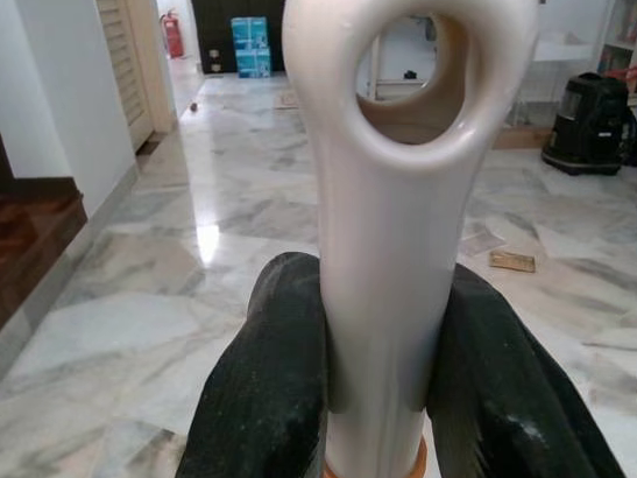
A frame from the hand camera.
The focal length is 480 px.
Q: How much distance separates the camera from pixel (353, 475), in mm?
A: Around 94 millimetres.
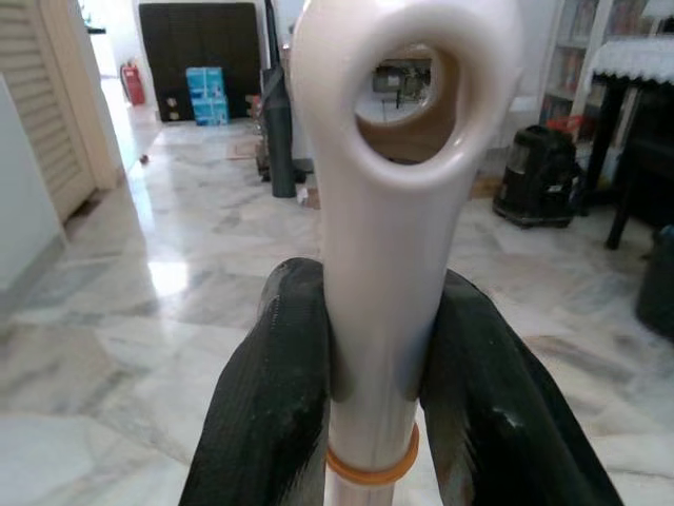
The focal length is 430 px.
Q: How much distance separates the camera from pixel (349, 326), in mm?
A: Around 73 millimetres.
